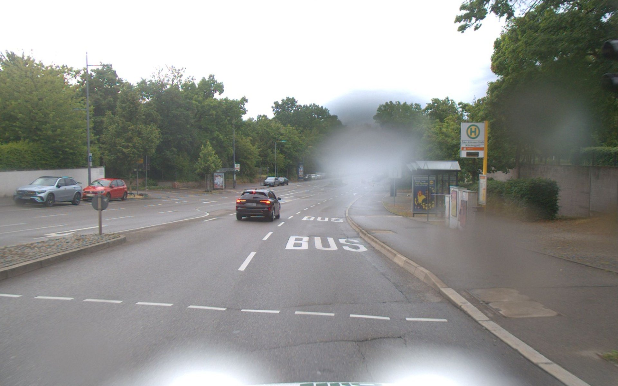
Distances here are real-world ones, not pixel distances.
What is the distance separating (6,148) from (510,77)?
33080 mm

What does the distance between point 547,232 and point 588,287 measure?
9425 millimetres

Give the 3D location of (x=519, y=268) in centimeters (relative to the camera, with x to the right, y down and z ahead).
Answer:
(366, 132, 923)

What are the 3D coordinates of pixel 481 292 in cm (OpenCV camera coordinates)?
(242, 142, 753)

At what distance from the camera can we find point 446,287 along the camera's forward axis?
25.8 ft

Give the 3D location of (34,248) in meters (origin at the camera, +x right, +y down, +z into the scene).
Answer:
(-5.52, 1.10, 10.25)

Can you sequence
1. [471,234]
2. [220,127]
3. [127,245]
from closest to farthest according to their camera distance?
[127,245]
[471,234]
[220,127]

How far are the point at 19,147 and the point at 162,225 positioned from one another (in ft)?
79.9

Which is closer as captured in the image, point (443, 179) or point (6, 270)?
point (6, 270)

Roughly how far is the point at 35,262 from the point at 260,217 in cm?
1468

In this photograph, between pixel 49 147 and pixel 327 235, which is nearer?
pixel 327 235

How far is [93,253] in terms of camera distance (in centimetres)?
1106

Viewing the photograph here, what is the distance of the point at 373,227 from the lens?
65.5 feet

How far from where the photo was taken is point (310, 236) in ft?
56.5

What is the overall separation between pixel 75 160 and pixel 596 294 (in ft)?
147

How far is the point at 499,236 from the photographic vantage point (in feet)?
50.3

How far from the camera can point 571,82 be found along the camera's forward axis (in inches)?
657

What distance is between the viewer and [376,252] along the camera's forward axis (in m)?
13.2

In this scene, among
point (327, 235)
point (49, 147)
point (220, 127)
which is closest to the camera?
point (327, 235)

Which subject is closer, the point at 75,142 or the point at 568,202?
the point at 568,202

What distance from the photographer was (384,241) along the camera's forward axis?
14268 mm

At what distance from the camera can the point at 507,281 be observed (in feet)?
26.8

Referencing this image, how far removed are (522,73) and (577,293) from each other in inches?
558
